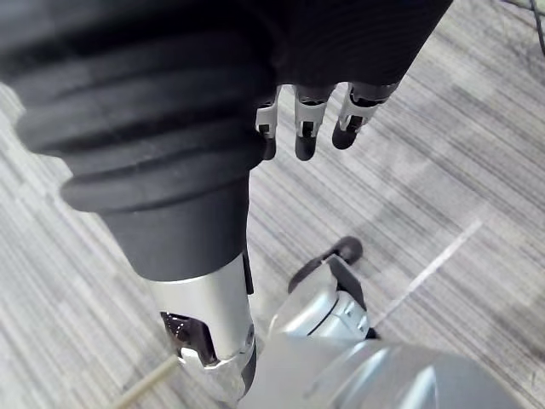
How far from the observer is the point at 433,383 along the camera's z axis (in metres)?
0.164

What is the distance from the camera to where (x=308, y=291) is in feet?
0.891

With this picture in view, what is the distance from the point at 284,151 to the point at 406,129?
0.854 feet

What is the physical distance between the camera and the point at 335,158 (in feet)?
1.887

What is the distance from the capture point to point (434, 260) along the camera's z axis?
512mm

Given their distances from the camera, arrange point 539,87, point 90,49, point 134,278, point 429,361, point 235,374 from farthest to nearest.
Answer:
point 134,278 → point 539,87 → point 429,361 → point 235,374 → point 90,49

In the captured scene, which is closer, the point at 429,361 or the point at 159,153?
the point at 159,153

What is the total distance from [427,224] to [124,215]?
58.8 cm

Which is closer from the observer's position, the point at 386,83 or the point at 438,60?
the point at 386,83

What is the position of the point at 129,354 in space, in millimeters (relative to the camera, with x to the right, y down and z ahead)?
(-404, 416, 751)

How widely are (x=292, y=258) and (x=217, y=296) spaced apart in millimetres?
550

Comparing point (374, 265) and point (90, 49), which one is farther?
point (374, 265)

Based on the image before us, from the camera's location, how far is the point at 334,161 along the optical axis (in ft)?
1.889

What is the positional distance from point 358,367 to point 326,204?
1.406 ft

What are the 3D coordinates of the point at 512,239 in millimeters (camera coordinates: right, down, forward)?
(459, 48, 473)

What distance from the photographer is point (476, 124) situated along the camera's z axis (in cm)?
49.4

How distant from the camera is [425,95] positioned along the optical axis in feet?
1.718

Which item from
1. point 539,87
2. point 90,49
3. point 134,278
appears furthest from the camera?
point 134,278

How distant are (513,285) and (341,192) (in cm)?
35.8

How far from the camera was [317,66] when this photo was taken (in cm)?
6.0

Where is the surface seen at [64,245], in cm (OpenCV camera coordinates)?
(-67.9, 10.9, 85.8)

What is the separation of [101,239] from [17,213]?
1.548ft

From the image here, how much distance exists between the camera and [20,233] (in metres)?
0.951
